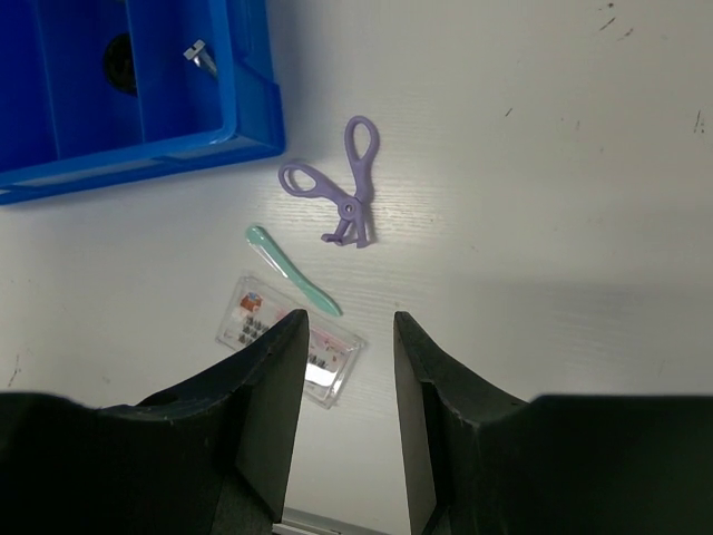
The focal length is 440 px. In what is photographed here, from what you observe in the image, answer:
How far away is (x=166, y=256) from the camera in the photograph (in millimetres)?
396

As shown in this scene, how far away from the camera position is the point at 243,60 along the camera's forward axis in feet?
0.961

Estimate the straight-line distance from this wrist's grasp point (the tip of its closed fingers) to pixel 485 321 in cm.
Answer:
19.9

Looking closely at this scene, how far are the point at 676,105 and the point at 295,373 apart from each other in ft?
0.981

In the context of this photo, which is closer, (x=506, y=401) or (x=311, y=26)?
(x=506, y=401)

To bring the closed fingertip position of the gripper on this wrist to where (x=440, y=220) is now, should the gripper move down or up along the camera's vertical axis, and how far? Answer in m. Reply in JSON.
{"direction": "up", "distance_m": 0.052}

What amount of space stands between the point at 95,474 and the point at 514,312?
307 mm

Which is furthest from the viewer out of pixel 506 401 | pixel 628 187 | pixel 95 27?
pixel 95 27

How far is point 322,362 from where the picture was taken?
0.363 m

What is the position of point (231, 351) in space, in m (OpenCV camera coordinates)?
(-0.120, 0.077, 0.386)

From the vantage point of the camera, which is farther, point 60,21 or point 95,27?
point 95,27

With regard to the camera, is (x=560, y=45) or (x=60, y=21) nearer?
(x=560, y=45)

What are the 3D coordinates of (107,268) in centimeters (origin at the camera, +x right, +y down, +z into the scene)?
(-24.9, 0.4, 41.7)

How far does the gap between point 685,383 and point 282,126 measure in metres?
0.346

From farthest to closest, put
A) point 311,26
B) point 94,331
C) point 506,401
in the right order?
point 94,331 > point 311,26 > point 506,401

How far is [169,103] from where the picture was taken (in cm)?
34.5

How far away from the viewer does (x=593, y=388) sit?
0.307 metres

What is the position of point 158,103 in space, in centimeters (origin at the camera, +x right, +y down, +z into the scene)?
(-16.0, -12.4, 33.4)

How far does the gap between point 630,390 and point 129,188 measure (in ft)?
1.454

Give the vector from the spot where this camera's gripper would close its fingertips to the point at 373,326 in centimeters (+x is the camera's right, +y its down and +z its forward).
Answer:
(1.2, 3.0, 19.8)

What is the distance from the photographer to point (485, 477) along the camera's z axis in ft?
0.158

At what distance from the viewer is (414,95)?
323 millimetres

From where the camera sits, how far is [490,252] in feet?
1.044

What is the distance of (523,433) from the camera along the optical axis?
3.7 centimetres

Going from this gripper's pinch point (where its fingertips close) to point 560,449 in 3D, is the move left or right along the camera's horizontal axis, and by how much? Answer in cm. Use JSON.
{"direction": "right", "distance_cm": 2.0}

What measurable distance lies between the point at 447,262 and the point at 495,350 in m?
0.074

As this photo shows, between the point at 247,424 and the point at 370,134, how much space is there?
0.945ft
